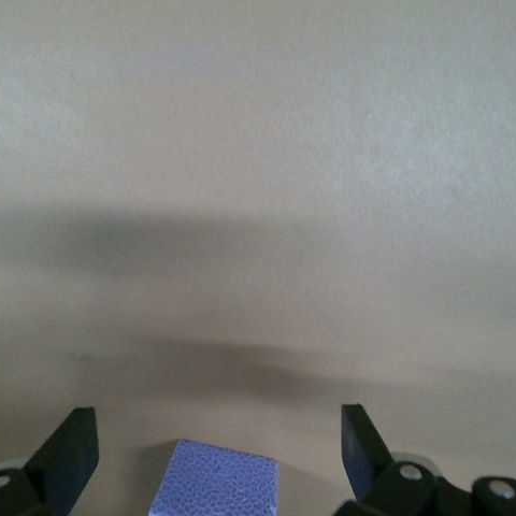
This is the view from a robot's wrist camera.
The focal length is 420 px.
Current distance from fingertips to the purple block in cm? 8.0
